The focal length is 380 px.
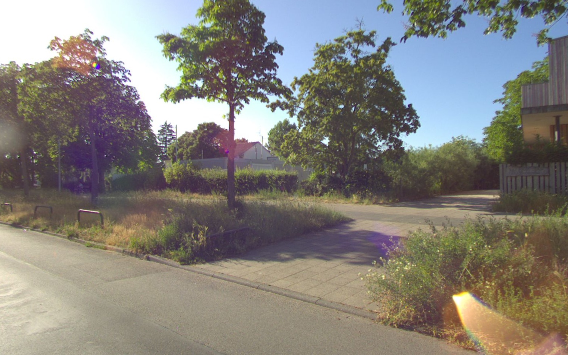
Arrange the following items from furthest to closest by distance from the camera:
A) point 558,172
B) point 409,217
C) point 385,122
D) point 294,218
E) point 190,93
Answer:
1. point 385,122
2. point 558,172
3. point 409,217
4. point 294,218
5. point 190,93

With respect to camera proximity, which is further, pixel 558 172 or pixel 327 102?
pixel 327 102

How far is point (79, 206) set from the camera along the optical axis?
56.8 ft

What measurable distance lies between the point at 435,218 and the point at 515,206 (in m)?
3.00

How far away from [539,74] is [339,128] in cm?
4052

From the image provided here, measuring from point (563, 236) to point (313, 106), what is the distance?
11657mm

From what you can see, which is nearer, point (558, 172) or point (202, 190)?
point (558, 172)

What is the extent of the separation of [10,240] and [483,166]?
28427 mm

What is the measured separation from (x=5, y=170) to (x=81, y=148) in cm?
2402

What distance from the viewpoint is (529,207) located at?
12.2m

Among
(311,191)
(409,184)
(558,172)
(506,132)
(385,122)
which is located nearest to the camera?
(558,172)

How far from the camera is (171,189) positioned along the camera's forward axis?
2664cm

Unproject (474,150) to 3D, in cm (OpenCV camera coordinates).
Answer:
(1361, -194, 2814)

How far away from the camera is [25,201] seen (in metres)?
20.1

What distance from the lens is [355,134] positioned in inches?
724

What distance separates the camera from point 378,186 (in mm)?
17417

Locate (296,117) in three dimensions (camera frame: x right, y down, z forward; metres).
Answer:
(0.56, -2.69, 17.54)

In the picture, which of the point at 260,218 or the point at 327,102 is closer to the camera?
the point at 260,218

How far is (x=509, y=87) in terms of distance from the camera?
46.5m

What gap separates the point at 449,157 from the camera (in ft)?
72.6

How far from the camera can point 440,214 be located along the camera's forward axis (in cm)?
1253

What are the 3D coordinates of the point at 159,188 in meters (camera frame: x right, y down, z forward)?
(-9.14, 0.77, 27.52)

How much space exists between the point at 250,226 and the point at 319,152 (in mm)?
10867
